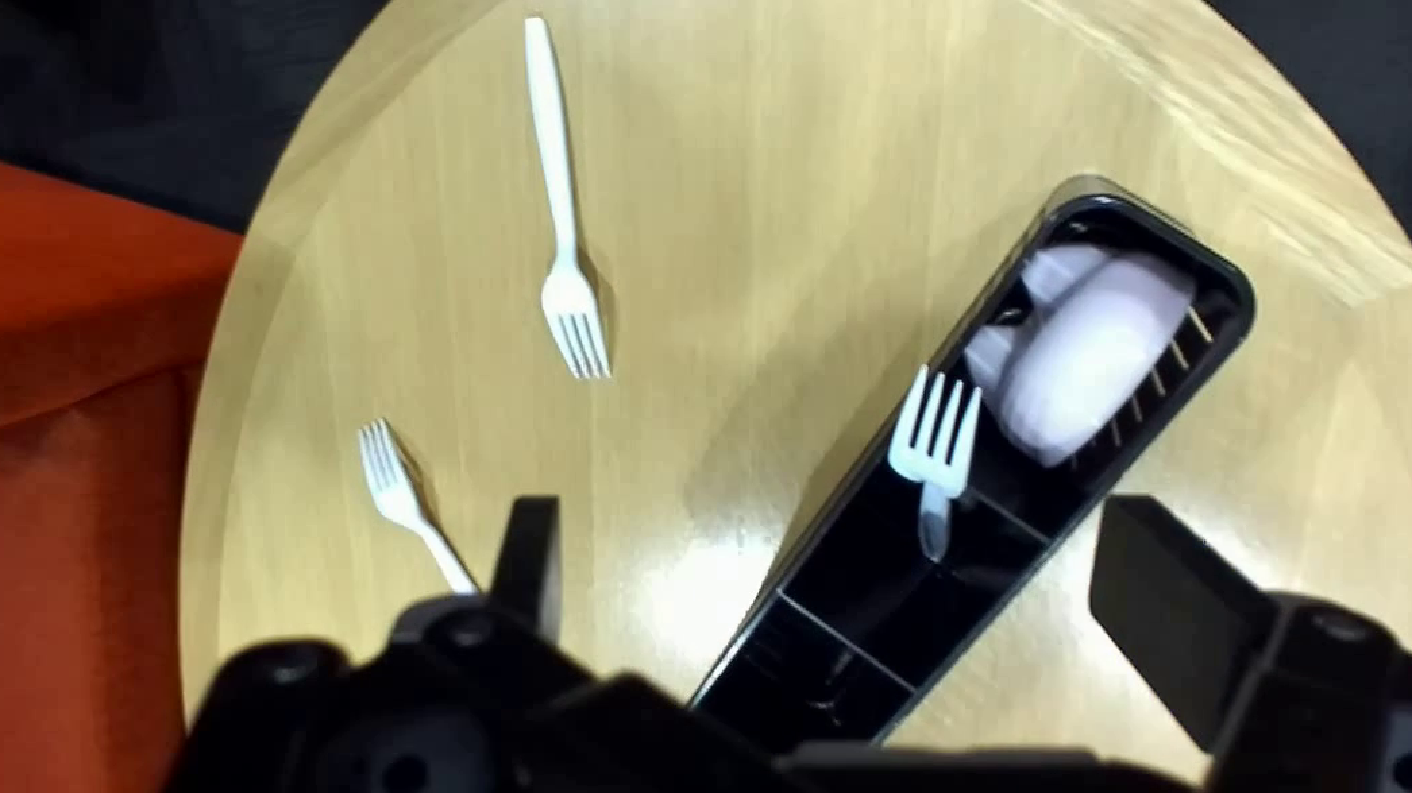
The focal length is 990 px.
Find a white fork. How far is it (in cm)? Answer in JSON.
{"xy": [567, 294], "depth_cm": 44.2}
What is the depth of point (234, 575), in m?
0.60
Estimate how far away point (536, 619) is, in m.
0.13
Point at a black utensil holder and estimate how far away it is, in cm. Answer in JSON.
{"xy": [867, 615], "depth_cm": 35.0}
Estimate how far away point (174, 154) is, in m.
1.21
